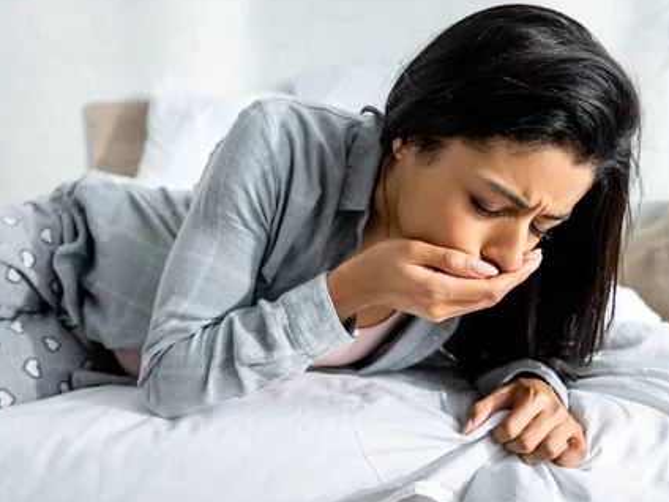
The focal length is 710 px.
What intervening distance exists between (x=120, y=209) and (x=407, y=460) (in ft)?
1.72

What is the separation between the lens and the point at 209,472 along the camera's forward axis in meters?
0.74

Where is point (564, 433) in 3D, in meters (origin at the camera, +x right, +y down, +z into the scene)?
(0.25, 0.20, 0.78)

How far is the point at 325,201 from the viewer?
82cm

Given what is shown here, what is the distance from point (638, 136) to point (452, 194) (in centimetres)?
25

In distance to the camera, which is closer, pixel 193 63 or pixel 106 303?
pixel 106 303

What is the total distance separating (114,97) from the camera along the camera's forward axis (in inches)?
79.0

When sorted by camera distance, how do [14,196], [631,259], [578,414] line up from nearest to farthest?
[578,414], [631,259], [14,196]

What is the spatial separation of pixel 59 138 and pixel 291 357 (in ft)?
5.27

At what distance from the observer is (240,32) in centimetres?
192

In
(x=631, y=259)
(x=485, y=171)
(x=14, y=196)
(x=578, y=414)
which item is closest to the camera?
(x=485, y=171)

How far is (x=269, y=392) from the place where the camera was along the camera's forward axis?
84 centimetres

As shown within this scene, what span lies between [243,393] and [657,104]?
1.52m

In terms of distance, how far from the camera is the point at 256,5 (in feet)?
6.20

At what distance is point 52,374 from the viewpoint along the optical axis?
91cm

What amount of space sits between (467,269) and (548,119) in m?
0.16

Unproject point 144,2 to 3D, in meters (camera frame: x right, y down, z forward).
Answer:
(-0.52, -0.68, 1.92)

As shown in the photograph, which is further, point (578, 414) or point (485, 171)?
point (578, 414)

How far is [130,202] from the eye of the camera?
1.00m

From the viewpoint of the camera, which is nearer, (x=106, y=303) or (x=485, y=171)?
(x=485, y=171)

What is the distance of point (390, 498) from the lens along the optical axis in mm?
733

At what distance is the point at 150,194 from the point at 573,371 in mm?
639

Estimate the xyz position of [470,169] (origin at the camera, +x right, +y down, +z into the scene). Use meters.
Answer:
(0.12, -0.07, 0.66)
